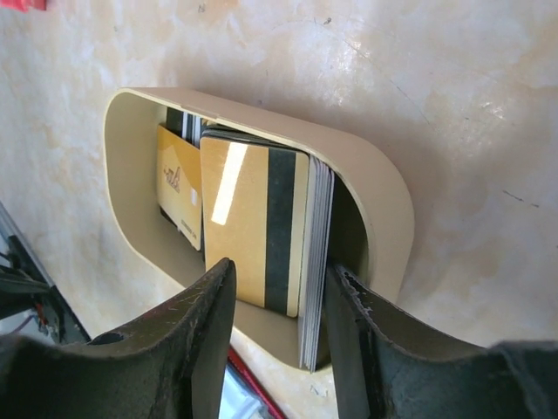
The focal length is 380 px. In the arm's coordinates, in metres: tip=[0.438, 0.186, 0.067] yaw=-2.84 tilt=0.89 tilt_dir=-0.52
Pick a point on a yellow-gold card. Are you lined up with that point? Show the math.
Yellow-gold card: at (177, 159)
Where the gripper would land if lowered vertically: (343, 235)
Gap right in the image ≈ -0.098 m
Gap up in the image ≈ 0.031 m
Image right, in the arm's axes = (cos(yaw), sin(yaw)) = (cos(-2.84), sin(-2.84)) = (-0.955, -0.297)
Image up, in the arm's axes = (-sin(yaw), cos(yaw)) = (0.297, -0.955)
Move = gap right · image right + gap up · image up = -0.098 · (-0.955, -0.297) + 0.031 · (0.297, -0.955) = (0.103, 0.000) m
Goal = tip + move = (0.438, 0.186) + (0.103, 0.000) = (0.541, 0.186) m
Length of the move = √(0.103² + 0.000²) = 0.103 m
Lined up (within 0.02 m)? 0.103 ≥ 0.02, so no
